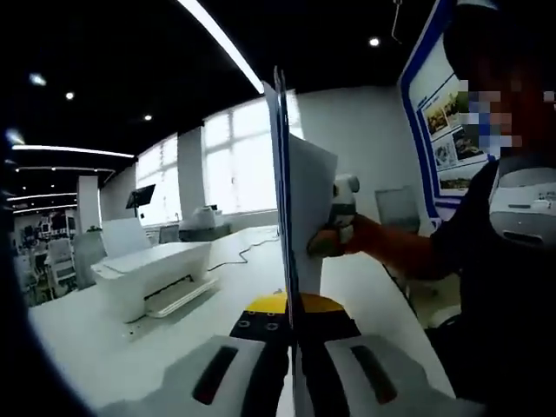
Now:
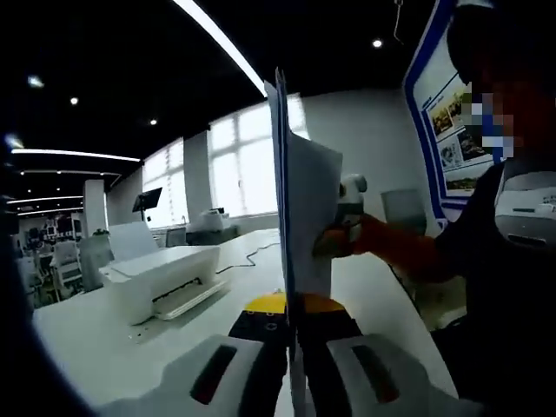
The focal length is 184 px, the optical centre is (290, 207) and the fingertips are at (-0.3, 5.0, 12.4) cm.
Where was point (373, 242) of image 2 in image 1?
[365, 242]
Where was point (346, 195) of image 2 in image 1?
[339, 196]
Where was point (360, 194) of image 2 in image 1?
[352, 194]
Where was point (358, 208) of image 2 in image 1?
[350, 208]
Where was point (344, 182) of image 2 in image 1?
[337, 182]
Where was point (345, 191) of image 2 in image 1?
[338, 192]
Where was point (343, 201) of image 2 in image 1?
[336, 201]
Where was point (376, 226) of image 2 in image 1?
[369, 226]
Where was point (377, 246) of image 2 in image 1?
[370, 245]
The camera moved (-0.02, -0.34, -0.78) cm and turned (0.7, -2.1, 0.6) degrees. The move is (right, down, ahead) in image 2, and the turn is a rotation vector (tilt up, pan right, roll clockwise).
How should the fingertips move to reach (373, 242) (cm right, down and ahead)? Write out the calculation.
Match in image 1: (365, 242)
Lens distortion: small
With the camera's turn undone = (365, 242) rotated by (-0.7, 2.1, -0.6) degrees = (374, 244)
Shift in y = 244 - 242 = 2 px, too small to triangulate
Estimated depth ≈ 32.3 cm
Right of the camera ≈ 15.8 cm
Down from the camera ≈ 6.8 cm
From the fingertips = (right, down, depth) - fingertips = (15.8, 6.8, 32.3) - (-0.3, 5.0, 12.4) = (16.1, 1.8, 19.9) cm
Between the fingers? no
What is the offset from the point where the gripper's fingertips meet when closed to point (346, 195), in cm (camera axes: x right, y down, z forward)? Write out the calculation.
Match in image 1: (339, 196)
Lens distortion: small
With the camera's turn undone = (339, 196) rotated by (-0.7, 2.1, -0.6) degrees = (346, 198)
Shift in y = 198 - 195 = 3 px, too small to triangulate
Estimated depth ≈ 28.9 cm
Right of the camera ≈ 9.0 cm
Down from the camera ≈ -1.9 cm
From the fingertips = (right, down, depth) - fingertips = (9.0, -1.9, 28.9) - (-0.3, 5.0, 12.4) = (9.3, -6.9, 16.5) cm
Between the fingers? no
